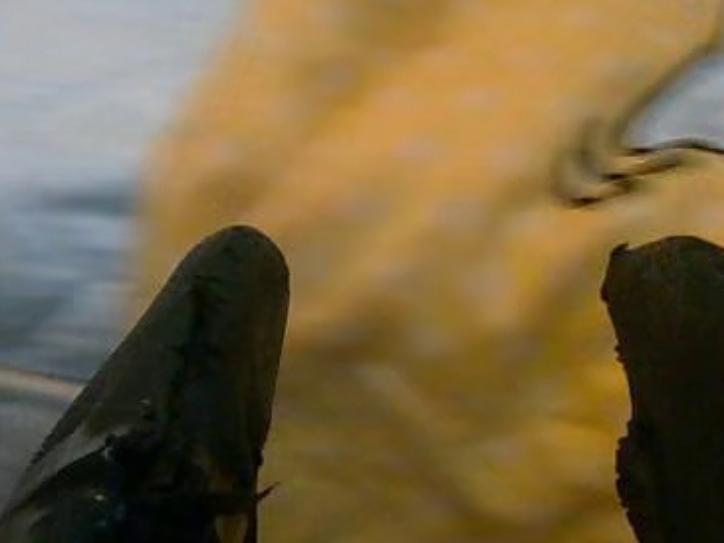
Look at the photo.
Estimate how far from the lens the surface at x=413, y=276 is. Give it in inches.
The z-distance from the camera to the surface at x=413, y=276 is 10.5 inches.
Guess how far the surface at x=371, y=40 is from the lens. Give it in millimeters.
The surface at x=371, y=40 has a depth from the camera of 304 millimeters.
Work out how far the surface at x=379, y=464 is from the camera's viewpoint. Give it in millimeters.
Looking through the camera, the surface at x=379, y=464 is about 310 millimeters away.
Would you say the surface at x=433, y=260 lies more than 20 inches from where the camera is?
no
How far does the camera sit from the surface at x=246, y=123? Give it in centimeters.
The surface at x=246, y=123 is at a depth of 28.7 centimeters.
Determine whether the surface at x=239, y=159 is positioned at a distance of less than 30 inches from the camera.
yes
